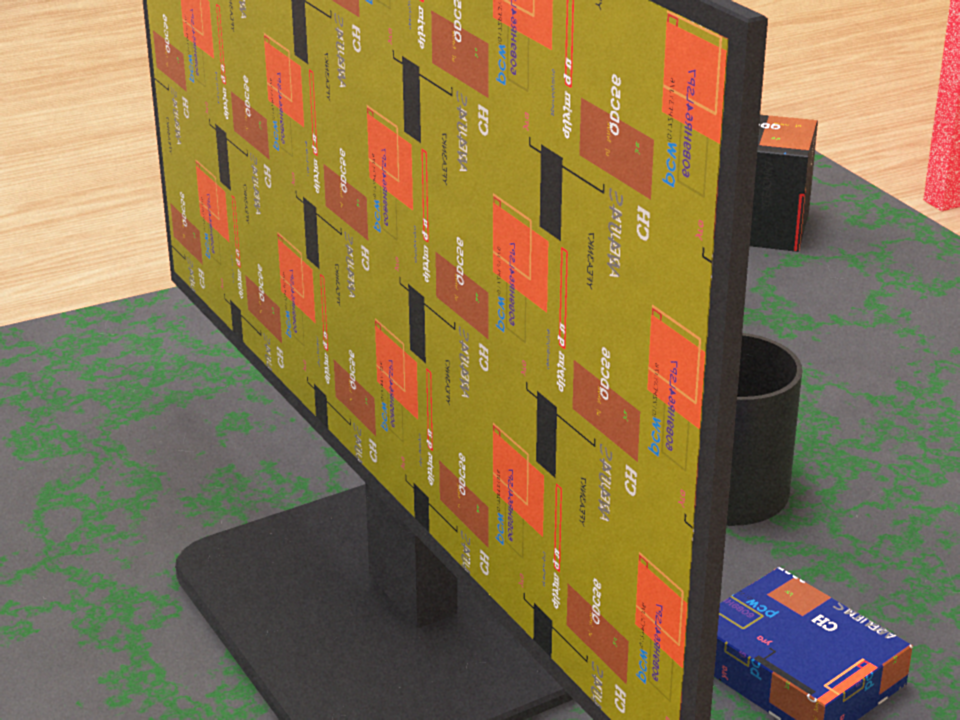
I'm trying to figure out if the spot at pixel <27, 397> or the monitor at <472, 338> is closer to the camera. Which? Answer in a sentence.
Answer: Checking the spot at pixel <27, 397> against the monitor at <472, 338>, the one with less depth is the monitor at <472, 338>.
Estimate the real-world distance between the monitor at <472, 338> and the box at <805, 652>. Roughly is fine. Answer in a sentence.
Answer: From the monitor at <472, 338> to the box at <805, 652> it is 10 in.
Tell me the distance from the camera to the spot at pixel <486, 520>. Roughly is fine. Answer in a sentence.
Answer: From the viewpoint of this photo, the spot at pixel <486, 520> is 32 in away.
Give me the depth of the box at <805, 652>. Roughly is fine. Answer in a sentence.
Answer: The z-distance from the camera to the box at <805, 652> is 35 in.
